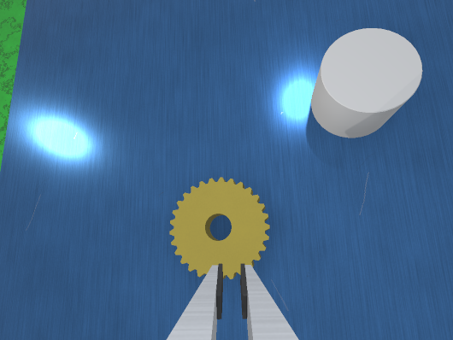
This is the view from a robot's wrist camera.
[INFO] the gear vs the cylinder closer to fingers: The gear
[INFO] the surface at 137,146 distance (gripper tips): 0.102 m
